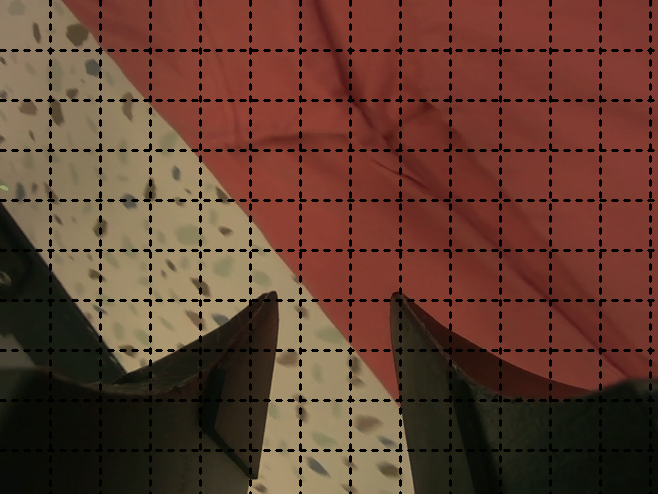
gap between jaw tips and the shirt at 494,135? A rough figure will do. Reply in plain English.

I'd put it at 126 mm.

